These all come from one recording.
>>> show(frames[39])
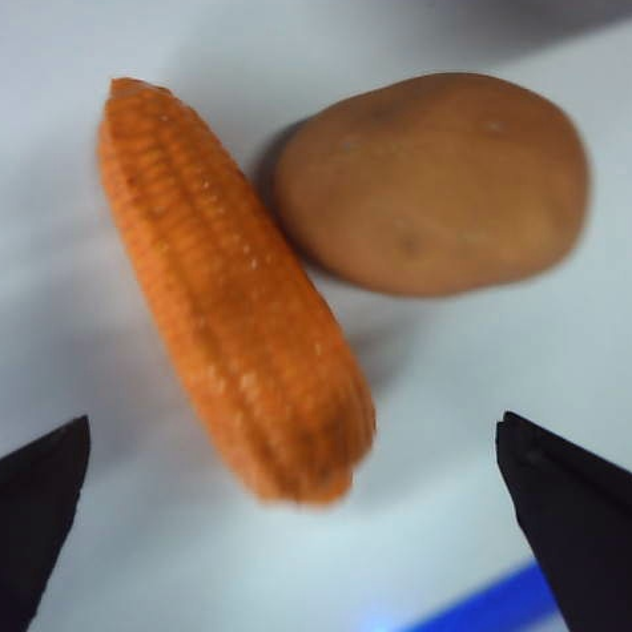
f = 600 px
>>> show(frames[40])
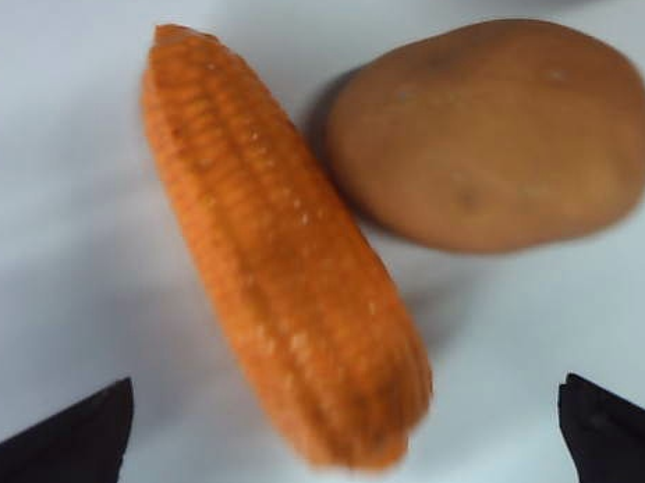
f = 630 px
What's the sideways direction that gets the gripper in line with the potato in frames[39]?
right

